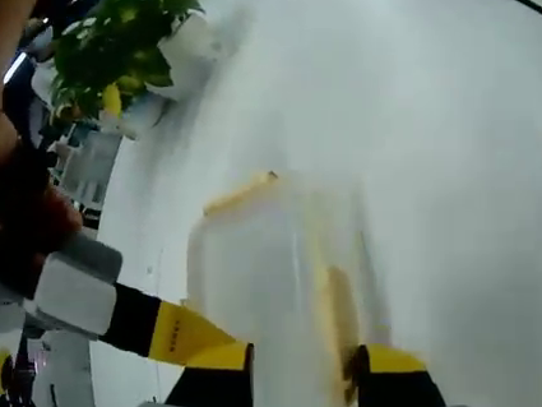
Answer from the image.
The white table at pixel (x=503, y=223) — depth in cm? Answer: 11.4 cm
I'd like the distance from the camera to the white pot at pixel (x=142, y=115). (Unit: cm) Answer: 60.3 cm
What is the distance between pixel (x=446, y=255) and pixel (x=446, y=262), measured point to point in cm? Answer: 0.4 cm
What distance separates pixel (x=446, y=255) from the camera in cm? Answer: 13.4 cm
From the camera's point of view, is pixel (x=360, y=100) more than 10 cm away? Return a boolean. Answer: true
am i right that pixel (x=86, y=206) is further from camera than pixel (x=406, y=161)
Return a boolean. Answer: true
